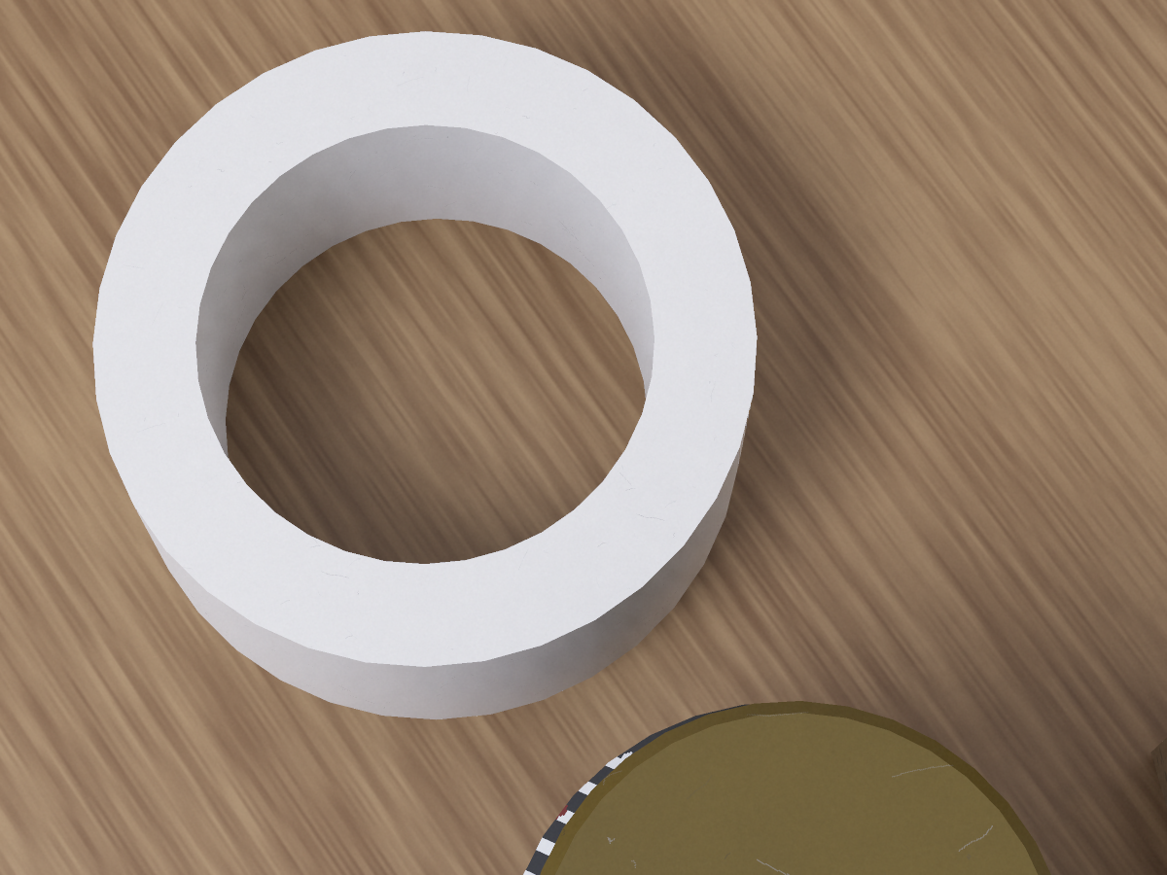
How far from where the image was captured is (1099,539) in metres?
0.569

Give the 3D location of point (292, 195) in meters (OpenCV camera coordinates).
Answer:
(-0.050, -0.041, 0.547)

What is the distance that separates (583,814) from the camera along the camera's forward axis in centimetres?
42.8

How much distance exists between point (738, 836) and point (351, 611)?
0.109m

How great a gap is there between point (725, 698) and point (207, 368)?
108mm

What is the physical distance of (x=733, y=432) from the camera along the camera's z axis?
0.524 meters

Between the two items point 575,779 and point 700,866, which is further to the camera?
point 575,779

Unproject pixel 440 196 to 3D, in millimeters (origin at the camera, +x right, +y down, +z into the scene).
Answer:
(-26, -43, 572)

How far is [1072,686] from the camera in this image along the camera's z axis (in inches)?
22.12

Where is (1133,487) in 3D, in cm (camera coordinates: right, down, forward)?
(9.9, 0.9, 57.2)

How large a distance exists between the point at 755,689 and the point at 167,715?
10.3cm

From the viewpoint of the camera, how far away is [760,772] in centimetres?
42.9

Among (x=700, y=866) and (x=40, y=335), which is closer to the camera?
(x=700, y=866)

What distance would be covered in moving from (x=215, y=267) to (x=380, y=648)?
0.235ft

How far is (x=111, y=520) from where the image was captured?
0.569 meters

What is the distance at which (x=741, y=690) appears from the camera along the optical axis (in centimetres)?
56.1

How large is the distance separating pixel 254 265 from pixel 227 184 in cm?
2.6

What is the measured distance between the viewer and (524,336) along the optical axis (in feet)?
1.898

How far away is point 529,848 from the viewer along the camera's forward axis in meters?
0.554
